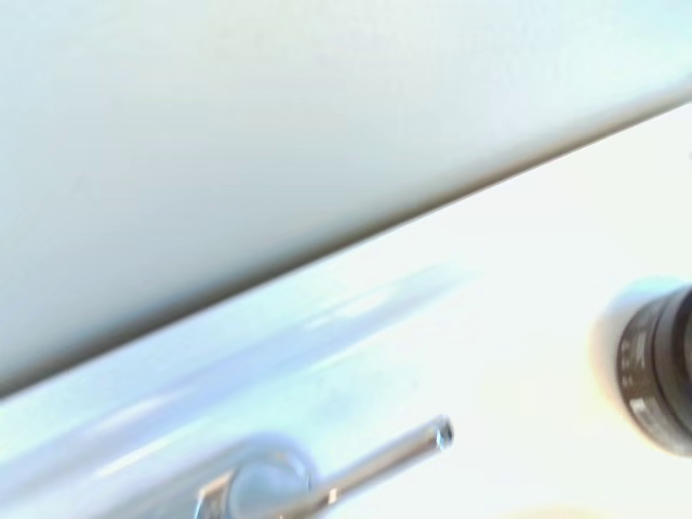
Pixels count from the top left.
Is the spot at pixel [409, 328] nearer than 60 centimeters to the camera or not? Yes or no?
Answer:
Yes
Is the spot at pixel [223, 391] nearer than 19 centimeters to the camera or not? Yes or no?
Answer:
No
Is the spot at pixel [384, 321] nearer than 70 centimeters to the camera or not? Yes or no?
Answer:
Yes
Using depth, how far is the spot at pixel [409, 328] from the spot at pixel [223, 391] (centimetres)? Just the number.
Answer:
9.1
